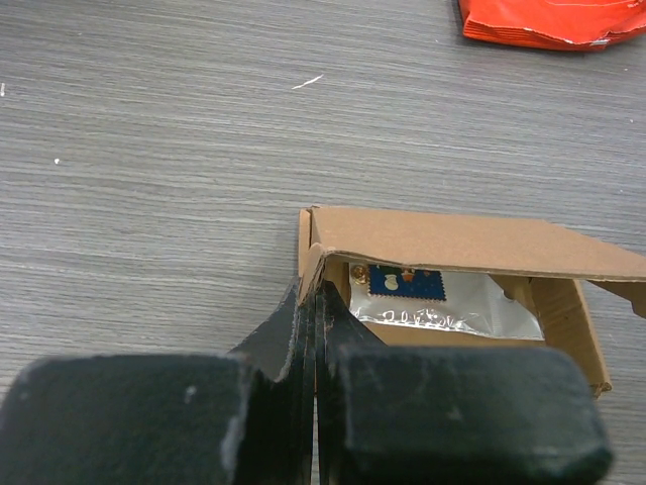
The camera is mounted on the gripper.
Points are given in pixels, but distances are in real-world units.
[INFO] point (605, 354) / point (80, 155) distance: 30.3 centimetres.
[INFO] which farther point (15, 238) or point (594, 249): Point (15, 238).
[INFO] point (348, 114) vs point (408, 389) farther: Point (348, 114).
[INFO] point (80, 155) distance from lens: 22.2 centimetres.
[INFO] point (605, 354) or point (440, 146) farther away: Point (440, 146).
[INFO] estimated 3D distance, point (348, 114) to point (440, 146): 6.2 centimetres.
